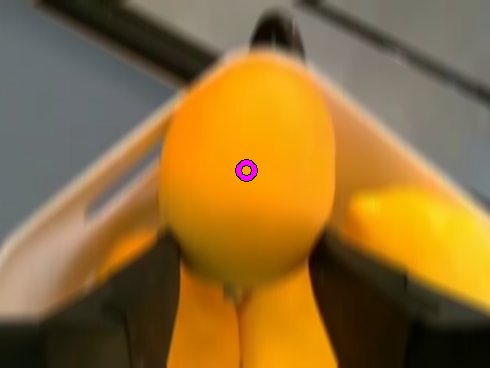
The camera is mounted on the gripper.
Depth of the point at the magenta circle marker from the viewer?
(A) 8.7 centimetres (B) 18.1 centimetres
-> (A) 8.7 centimetres
